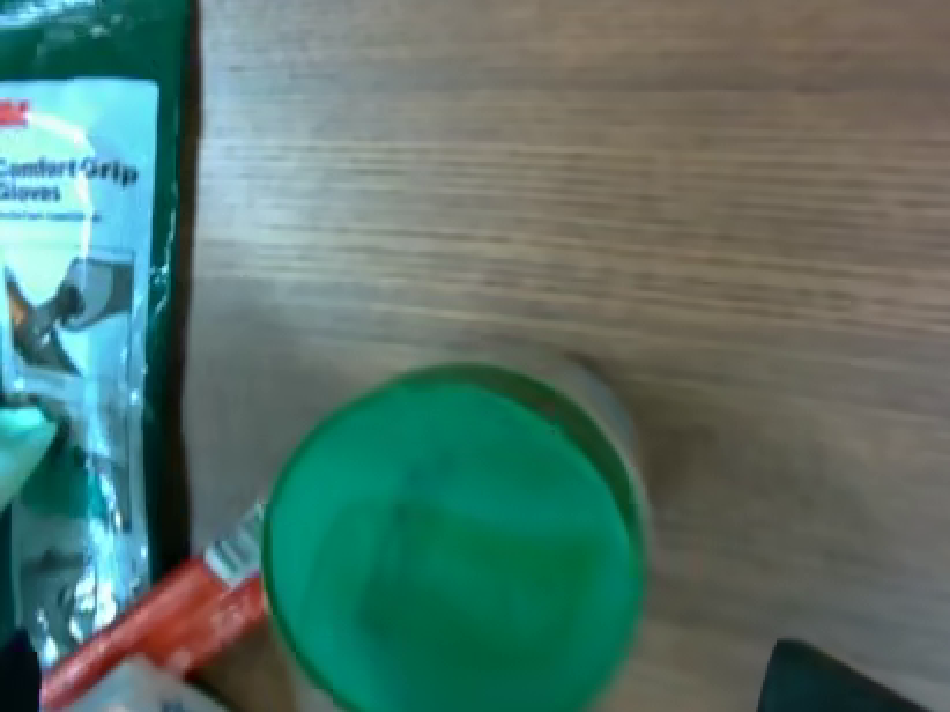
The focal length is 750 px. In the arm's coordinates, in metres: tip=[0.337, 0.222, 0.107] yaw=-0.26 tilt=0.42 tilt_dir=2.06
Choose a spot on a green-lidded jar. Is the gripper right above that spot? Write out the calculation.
Green-lidded jar: at (456, 537)
Spot straight below the gripper: (455, 586)
Error right in the picture ~ 0.000 m
Error up in the picture ~ 0.009 m
Picture right, in the arm's axes = (cos(yaw), sin(yaw)) = (cos(-0.26), sin(-0.26)) = (0.966, -0.257)
Picture up, in the arm's axes = (-sin(yaw), cos(yaw)) = (0.257, 0.966)
Move = error right * picture right + error up * picture up = 0.000 * (0.966, -0.257) + 0.009 * (0.257, 0.966) = (0.002, 0.009) m
Goal = tip + move = (0.337, 0.222) + (0.002, 0.009) = (0.339, 0.231) m
Distance to move = sqrt(0.002**2 + 0.009**2) = 0.009 m
Lined up (within 0.02 m)? 0.009 < 0.02, so yes
